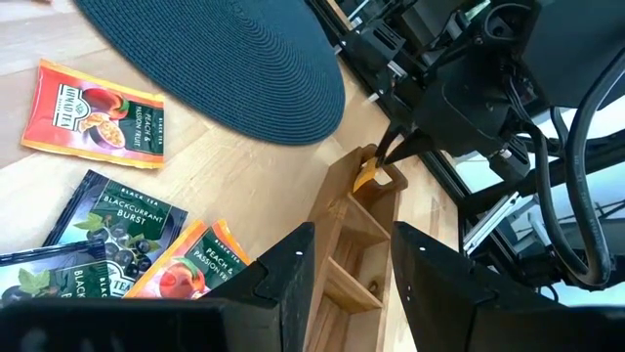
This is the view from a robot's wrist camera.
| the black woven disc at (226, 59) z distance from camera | 13.0 inches |
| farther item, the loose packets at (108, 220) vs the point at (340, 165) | the point at (340, 165) |
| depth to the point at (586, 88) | 6.1 inches |
